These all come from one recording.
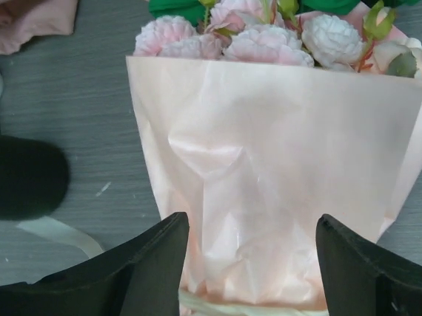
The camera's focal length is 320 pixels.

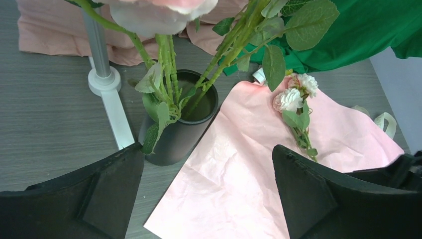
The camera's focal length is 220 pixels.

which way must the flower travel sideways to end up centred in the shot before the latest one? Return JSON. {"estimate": "left"}
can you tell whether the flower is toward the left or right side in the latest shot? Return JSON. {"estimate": "right"}
